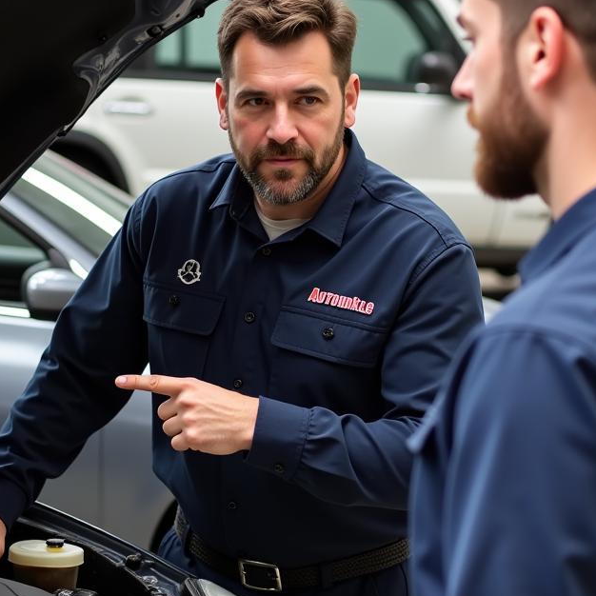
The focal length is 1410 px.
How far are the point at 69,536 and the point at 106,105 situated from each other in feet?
16.3

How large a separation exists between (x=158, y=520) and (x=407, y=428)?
1519mm

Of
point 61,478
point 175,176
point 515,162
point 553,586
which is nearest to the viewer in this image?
point 553,586

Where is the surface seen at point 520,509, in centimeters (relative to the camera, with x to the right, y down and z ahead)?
(18, 17, 114)

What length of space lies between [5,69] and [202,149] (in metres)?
4.92

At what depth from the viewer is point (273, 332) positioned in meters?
2.45

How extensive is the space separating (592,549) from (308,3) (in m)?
1.57

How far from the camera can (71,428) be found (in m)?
2.61

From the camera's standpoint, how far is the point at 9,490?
2.50 metres

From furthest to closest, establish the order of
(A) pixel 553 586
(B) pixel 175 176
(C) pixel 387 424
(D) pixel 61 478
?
(D) pixel 61 478 → (B) pixel 175 176 → (C) pixel 387 424 → (A) pixel 553 586

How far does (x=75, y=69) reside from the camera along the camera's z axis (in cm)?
245

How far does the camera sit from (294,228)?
8.21 feet

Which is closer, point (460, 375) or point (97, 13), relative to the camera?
point (460, 375)

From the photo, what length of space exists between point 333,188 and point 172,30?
402 mm

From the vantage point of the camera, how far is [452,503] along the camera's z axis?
3.97 feet

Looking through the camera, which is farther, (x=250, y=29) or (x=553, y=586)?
(x=250, y=29)

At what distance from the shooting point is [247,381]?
2476 mm

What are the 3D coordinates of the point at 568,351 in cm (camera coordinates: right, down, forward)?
(22, 4, 115)

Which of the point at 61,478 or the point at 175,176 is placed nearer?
the point at 175,176

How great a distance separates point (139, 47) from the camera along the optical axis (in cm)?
252

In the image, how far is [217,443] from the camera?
7.01 feet

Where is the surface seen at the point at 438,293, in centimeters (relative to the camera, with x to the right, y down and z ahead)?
(24, -1, 240)

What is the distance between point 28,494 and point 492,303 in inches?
87.3
